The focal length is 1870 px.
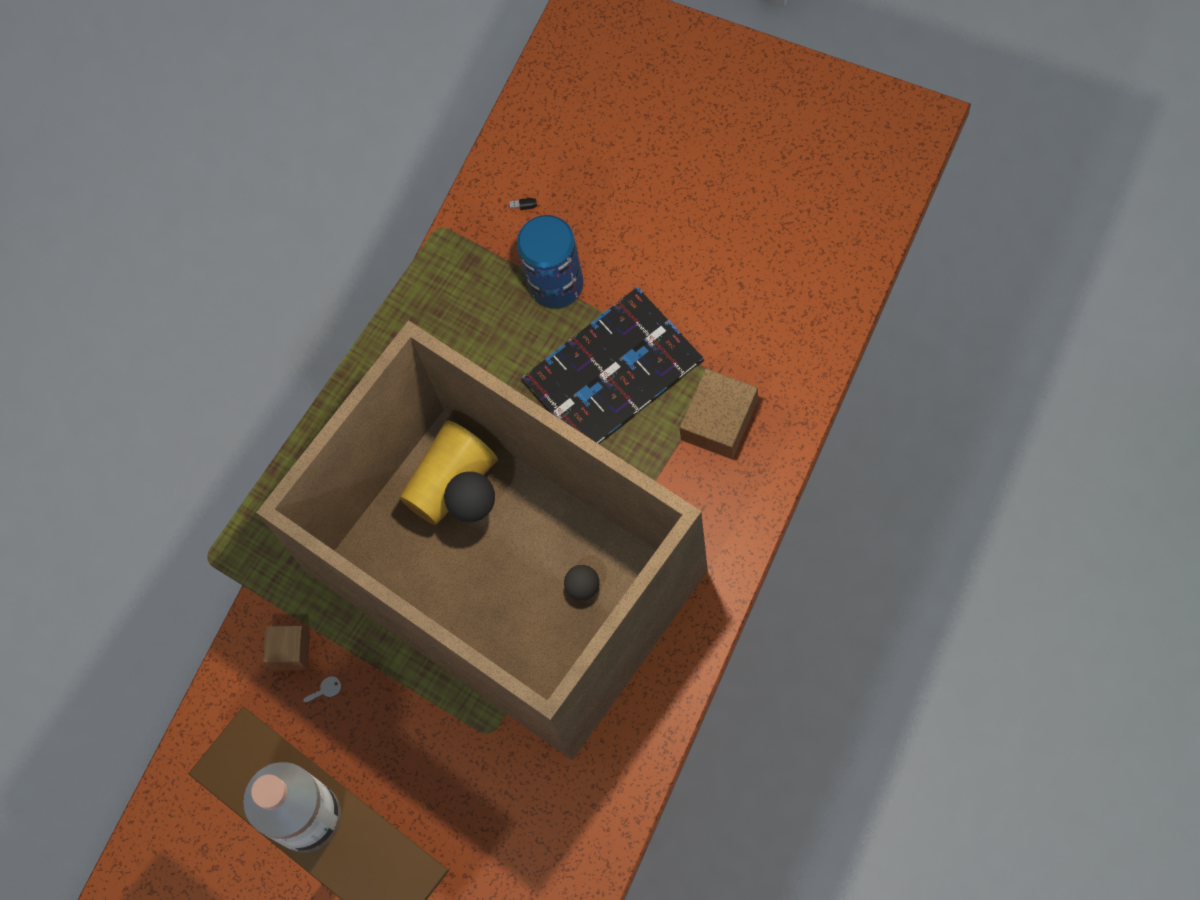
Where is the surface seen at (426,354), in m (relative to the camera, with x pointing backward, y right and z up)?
(-2.008, -0.187, 0.103)

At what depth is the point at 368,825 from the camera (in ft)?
6.005

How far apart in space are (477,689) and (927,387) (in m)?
1.305

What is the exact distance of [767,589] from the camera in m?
3.000

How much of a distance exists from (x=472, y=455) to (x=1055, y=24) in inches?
67.38

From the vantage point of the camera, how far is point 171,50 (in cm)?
344.0

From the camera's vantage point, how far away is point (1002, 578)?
2.973m

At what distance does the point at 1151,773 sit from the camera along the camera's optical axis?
2.851 m

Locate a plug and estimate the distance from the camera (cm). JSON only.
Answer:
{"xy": [524, 204], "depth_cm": 226.4}

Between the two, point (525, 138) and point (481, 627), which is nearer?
point (481, 627)

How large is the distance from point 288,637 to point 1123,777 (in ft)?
4.645

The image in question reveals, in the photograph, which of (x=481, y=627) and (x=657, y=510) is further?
(x=481, y=627)

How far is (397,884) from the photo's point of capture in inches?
71.20

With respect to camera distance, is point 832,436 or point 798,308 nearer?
point 798,308

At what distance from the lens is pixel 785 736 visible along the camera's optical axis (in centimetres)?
291.7

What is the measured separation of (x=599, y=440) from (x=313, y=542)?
0.391 metres

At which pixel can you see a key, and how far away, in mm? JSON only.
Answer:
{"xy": [326, 689], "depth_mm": 2088}

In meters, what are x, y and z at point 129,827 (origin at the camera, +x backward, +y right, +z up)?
(-2.057, -0.518, -0.416)

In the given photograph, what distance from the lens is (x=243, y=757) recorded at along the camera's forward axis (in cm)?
186.4
